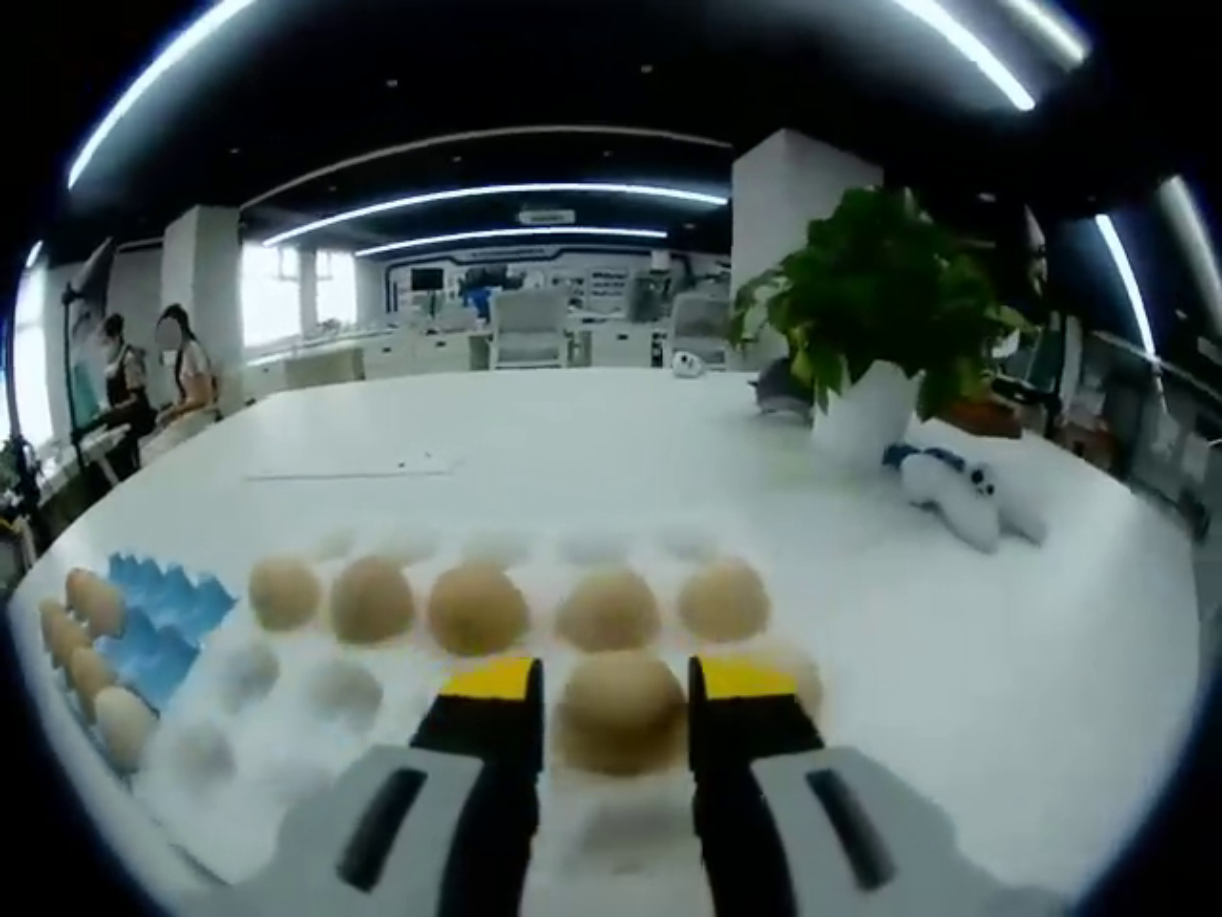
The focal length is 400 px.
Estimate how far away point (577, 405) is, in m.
0.601
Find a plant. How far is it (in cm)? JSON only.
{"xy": [881, 285], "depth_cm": 29.4}
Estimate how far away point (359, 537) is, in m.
0.252
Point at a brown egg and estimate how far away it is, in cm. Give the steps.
Location: (608, 612)
Endpoints: (560, 609), (655, 609)
Size in the image = 655 − 560 = 95 px
Actual size ≈ 3.8 cm
Depth = focal length × actual size / size in the image = 400 × 3.8 / 95 = 16.0 cm
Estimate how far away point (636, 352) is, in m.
2.444
